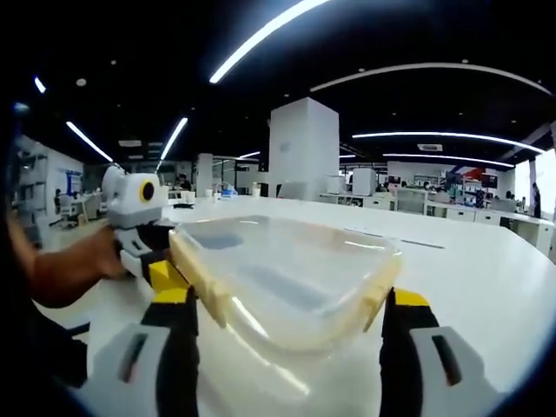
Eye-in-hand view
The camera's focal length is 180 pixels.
Seen from the camera, which is farther off, the spot at (407, 198) or the spot at (182, 170)?
1. the spot at (182, 170)
2. the spot at (407, 198)
Answer: 1.
The spot at (379, 316) or the spot at (297, 194): which one is farther away from the camera?
1. the spot at (379, 316)
2. the spot at (297, 194)
Answer: 2.
distance from the spot at (413, 287) to the spot at (182, 170)?
1. 341.7 cm
2. 1424.0 cm
3. 167.4 cm
4. 697.5 cm
Answer: 4.
What is the depth value of the spot at (184, 195)?
1. 23.1 cm
2. 107.4 cm
3. 10.7 cm
4. 49.8 cm
Answer: 2.
Say the depth of the spot at (146, 287).
1. 66.9 cm
2. 33.4 cm
3. 16.6 cm
4. 8.3 cm
Answer: 3.
Please report the distance between the lens and the spot at (413, 287).
1. 32.3 cm
2. 10.9 cm
3. 18.8 cm
4. 6.4 cm
Answer: 3.
Can you measure the spot at (146, 287) to the spot at (407, 198)?
1. 243.6 cm
2. 482.5 cm
Answer: 1.
